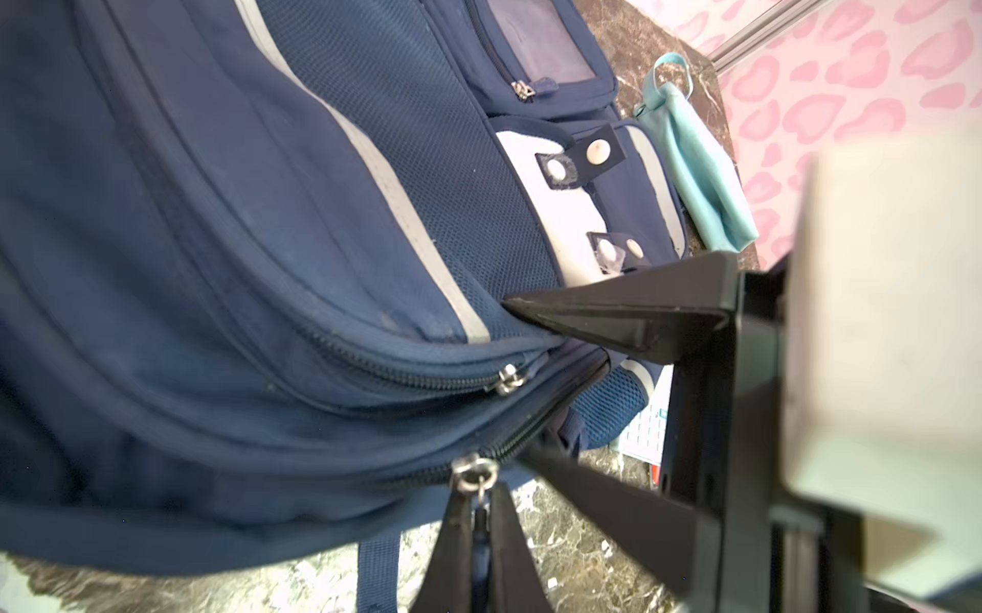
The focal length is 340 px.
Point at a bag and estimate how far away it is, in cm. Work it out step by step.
Position in the image: (697, 160)
Opposite edges: (651, 69), (734, 251)
Span in the image = √((734 - 651)² + (251 - 69)²) = 200 px
Physical span ≈ 26.4 cm
Depth = focal length · physical span / span in the image = 340 · 26.4 / 200 = 44.9 cm
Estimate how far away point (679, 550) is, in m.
0.081
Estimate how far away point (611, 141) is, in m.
0.219
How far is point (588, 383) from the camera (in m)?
0.132
